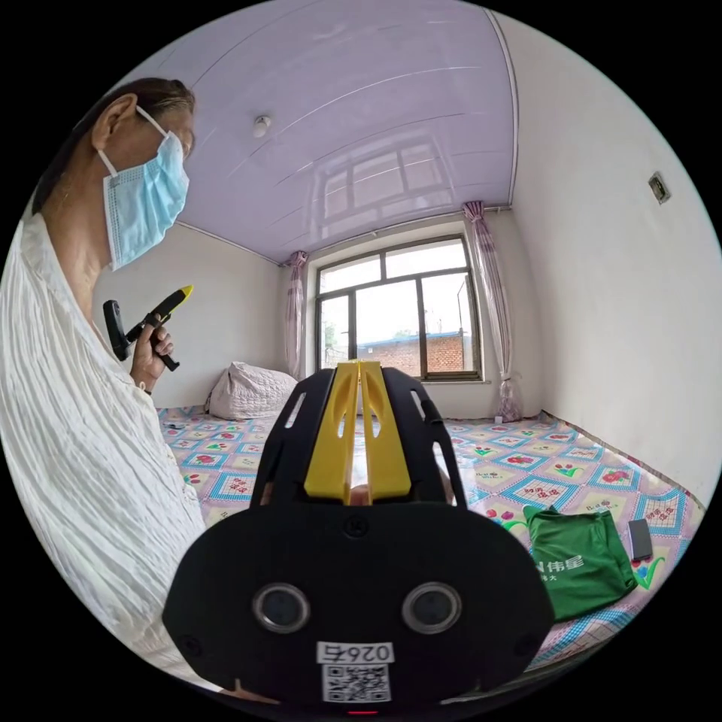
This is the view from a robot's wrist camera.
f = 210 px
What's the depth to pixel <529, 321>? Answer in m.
1.92 m.
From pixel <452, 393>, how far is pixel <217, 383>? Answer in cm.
307 cm.
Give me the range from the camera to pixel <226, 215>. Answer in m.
2.07 m.
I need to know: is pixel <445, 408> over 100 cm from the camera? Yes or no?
Yes.
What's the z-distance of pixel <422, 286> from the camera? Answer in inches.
111 in.
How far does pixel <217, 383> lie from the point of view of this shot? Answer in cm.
251 cm.
